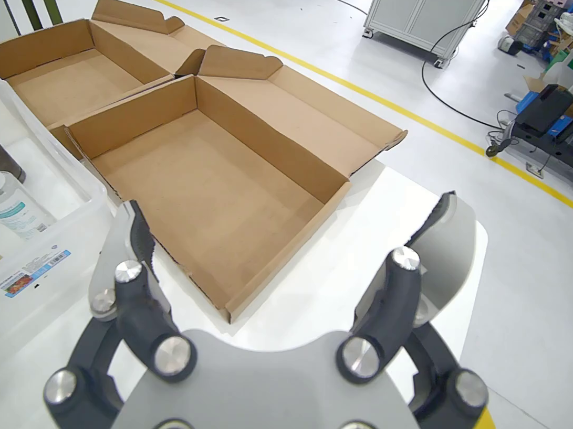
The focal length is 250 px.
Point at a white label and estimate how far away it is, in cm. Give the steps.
Position in the image: (19, 212)
Endpoints: (8, 227), (35, 203)
Size in the image = √((35 − 8)² + (227 − 203)²) = 36 px
Actual size ≈ 3.6 cm
Depth = focal length × actual size / size in the image = 250 × 3.6 / 36 = 25.0 cm
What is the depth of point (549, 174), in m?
1.595
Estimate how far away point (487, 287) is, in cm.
97.6
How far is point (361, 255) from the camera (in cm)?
33.5
